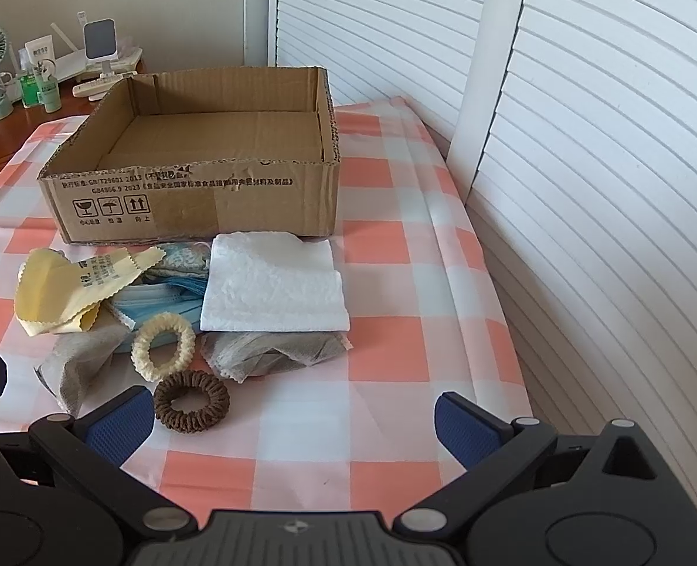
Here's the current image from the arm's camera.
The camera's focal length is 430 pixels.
Relative to the camera, the yellow cloth located at x=77, y=289 sits at a depth of 27.1 centimetres.
The white folded cloth located at x=276, y=283 appears at a camera distance of 30.5 centimetres.
Between pixel x=534, y=156 and the brown scrunchie located at x=192, y=401, the object deeper in the scene is pixel x=534, y=156.
From the camera's viewpoint, the closer of the cream scrunchie located at x=163, y=345 and the empty cardboard box located at x=200, y=201 is the cream scrunchie.
The scene depth at pixel x=412, y=166 is 48.0 centimetres.
